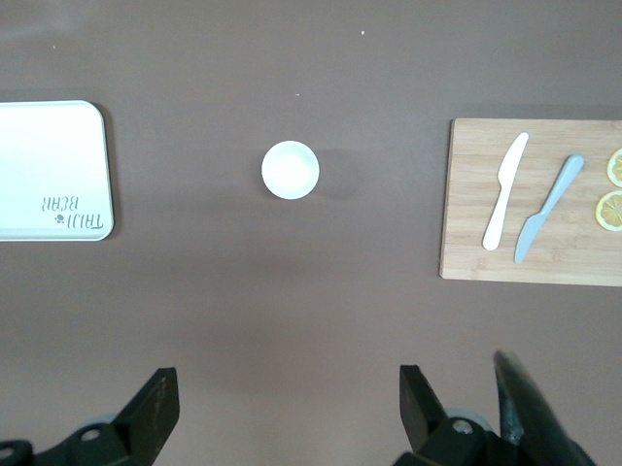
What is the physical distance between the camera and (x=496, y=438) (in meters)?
0.106

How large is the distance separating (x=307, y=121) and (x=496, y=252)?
344 millimetres

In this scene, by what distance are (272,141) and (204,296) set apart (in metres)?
0.276

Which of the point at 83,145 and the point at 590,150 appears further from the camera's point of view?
the point at 83,145

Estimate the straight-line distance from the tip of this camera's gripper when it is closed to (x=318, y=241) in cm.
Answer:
43.1

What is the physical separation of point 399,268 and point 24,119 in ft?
2.096

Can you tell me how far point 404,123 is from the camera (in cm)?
55.4

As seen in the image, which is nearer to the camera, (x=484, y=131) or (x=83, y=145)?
(x=484, y=131)

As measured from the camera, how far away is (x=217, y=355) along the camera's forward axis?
635 millimetres

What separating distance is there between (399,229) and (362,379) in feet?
0.842

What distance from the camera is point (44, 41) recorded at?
1.875 feet

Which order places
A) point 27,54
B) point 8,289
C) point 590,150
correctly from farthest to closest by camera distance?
point 8,289 → point 27,54 → point 590,150

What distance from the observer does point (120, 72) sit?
1.874ft

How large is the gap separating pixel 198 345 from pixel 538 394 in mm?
600

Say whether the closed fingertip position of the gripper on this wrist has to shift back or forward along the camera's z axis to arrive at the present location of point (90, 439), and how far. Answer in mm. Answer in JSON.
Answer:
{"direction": "back", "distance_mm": 63}

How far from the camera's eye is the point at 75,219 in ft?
2.006

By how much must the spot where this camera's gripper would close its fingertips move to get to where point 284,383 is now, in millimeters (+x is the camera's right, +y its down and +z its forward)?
(-38, 193, 471)

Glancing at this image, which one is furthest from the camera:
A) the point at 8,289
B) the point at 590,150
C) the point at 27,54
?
the point at 8,289

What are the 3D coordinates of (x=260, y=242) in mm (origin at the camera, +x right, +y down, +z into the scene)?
(-83, 12, 598)

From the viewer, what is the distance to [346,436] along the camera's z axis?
642 millimetres

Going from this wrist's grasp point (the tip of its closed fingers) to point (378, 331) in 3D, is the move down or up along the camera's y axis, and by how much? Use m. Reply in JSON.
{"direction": "down", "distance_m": 0.097}

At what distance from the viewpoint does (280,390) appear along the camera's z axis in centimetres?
63.7

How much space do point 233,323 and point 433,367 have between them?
0.336m

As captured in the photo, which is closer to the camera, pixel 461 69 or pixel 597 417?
pixel 461 69

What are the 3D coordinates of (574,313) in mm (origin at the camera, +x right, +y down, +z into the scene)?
(407, 122, 579)

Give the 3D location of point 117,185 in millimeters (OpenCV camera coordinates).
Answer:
(-315, -78, 601)

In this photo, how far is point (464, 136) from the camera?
0.537 meters
